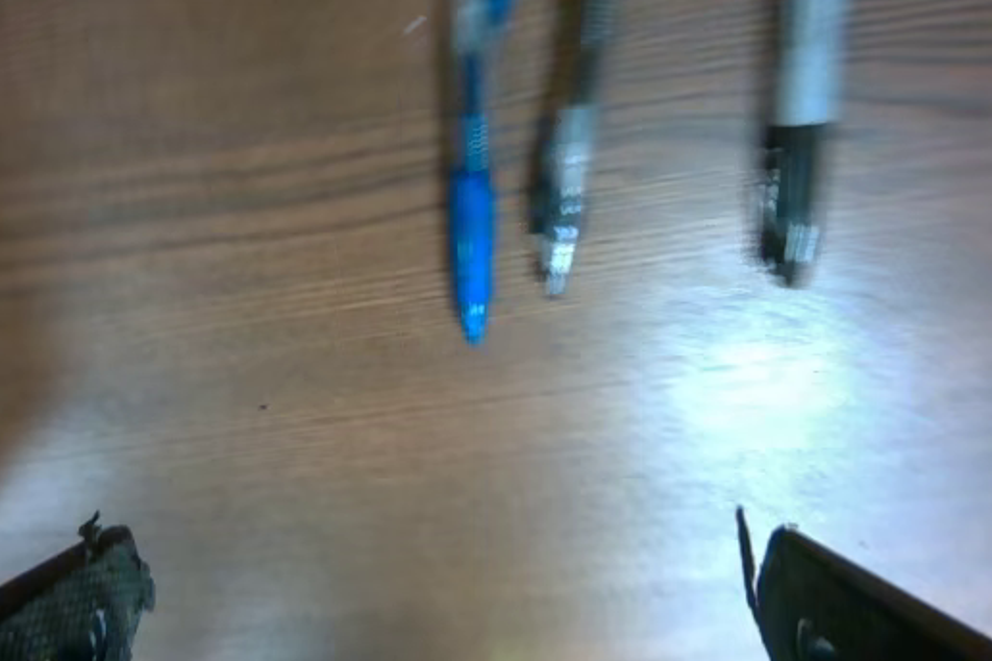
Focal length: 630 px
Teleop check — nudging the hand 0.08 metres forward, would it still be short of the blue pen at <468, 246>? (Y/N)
Y
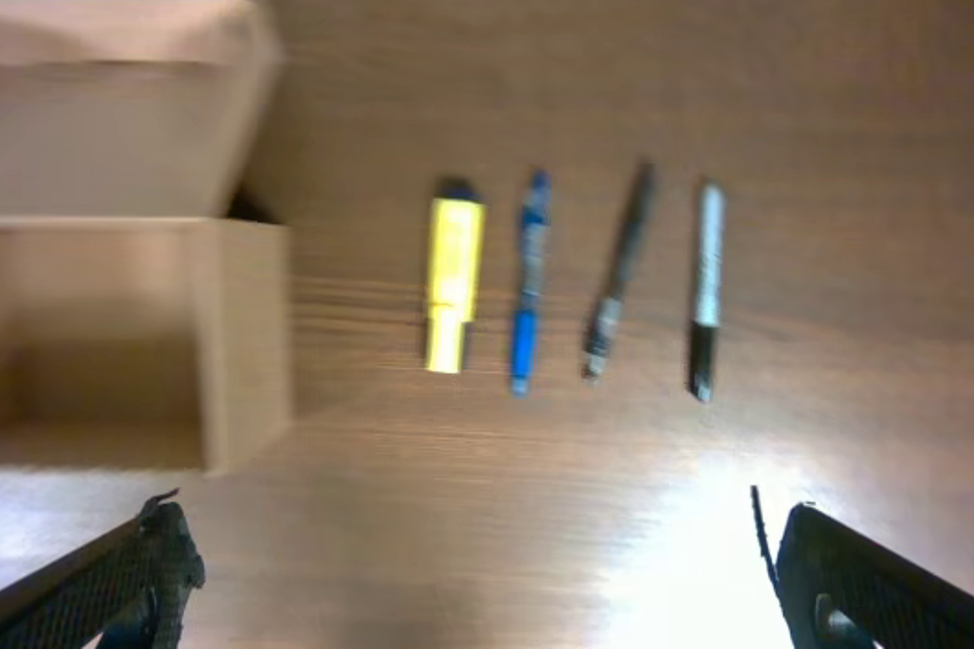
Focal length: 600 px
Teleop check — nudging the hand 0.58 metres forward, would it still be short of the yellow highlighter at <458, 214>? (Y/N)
N
